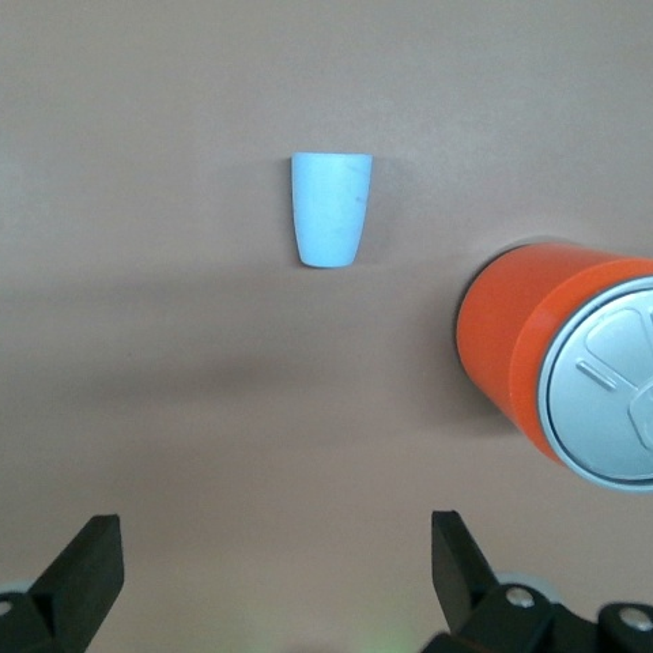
- the little blue cup @ [329, 207] physical width (m): 0.073
- the little blue cup @ [329, 207] overall length (m): 0.108
- the big orange can @ [593, 373] or the little blue cup @ [329, 207] nearer camera: big orange can
